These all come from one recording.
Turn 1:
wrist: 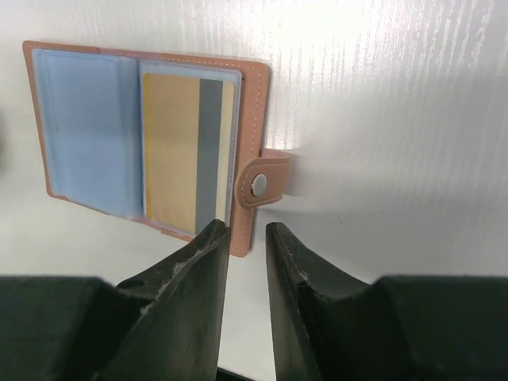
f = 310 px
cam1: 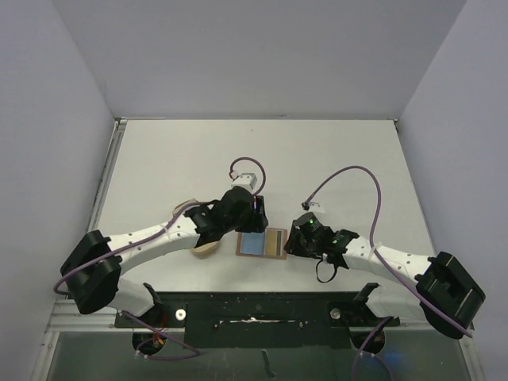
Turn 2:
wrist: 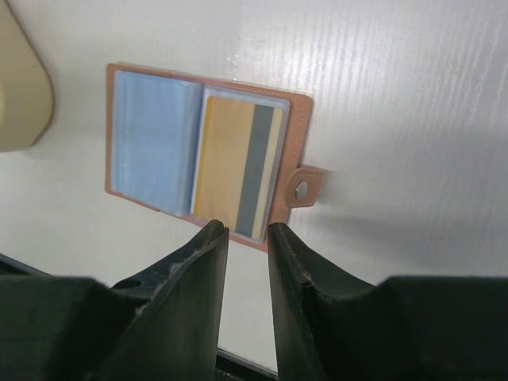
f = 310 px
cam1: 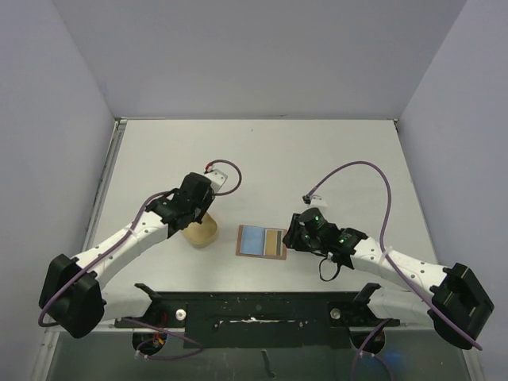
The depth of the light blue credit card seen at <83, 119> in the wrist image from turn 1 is 0.180 m.
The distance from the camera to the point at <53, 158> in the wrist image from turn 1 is 0.200 m.
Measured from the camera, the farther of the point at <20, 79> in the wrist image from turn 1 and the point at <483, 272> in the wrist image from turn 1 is the point at <20, 79> in the wrist image from turn 1.
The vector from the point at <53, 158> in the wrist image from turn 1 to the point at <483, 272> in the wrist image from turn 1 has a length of 0.252 m.
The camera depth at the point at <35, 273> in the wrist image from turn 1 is 0.263 m.
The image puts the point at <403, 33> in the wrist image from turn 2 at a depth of 0.160 m.
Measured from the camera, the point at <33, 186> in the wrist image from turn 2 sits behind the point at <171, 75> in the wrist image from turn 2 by 0.085 m.
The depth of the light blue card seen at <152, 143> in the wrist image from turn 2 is 0.222 m.
